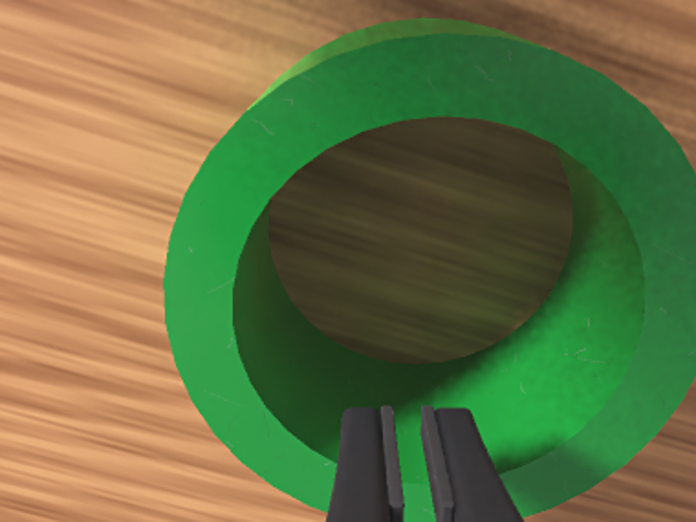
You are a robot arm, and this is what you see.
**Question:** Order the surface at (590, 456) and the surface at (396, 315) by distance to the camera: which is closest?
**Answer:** The surface at (590, 456).

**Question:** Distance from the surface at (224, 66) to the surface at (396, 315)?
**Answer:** 3.0 inches.

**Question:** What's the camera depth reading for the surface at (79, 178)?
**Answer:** 6.6 inches.

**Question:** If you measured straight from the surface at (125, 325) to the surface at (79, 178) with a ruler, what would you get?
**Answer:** 1.6 inches.

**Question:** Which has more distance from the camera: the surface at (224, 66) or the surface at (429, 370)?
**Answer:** The surface at (429, 370).

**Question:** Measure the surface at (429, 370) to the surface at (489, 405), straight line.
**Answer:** 1.0 inches.

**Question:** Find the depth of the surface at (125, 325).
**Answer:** 7.2 inches.

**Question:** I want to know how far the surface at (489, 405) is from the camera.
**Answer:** 6.3 inches.

